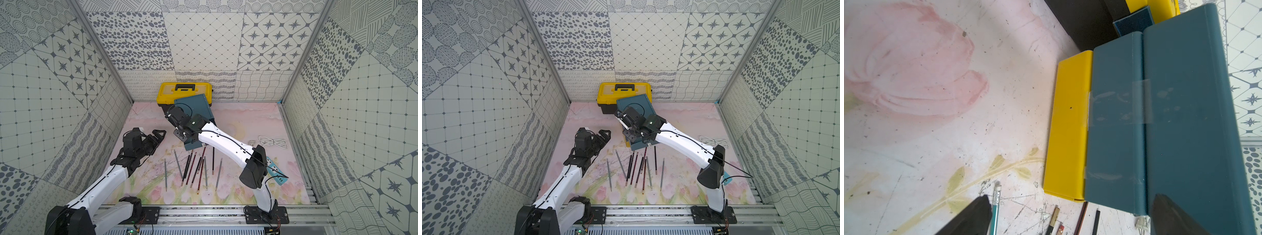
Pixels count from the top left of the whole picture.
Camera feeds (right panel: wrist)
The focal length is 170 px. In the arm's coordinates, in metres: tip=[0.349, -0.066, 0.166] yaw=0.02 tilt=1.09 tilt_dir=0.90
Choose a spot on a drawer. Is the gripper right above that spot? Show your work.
Drawer: at (1183, 107)
Going straight down, the gripper lands at: (964, 185)
Error right in the picture ≈ 0.111 m
Error up in the picture ≈ 0.069 m
Picture right, in the arm's axes = (cos(yaw), sin(yaw)) = (cos(0.02), sin(0.02)) = (1.000, 0.020)
Picture up, in the arm's axes = (-sin(yaw), cos(yaw)) = (-0.020, 1.000)
Move = error right × picture right + error up × picture up = 0.111 × (1.000, 0.020) + 0.069 × (-0.020, 1.000) = (0.110, 0.071) m
Target = tip + move = (0.349, -0.066) + (0.110, 0.071) = (0.459, 0.005) m
Length of the move = √(0.110² + 0.071²) = 0.131 m
Lined up (within 0.02 m)? 0.131 ≥ 0.02, so no
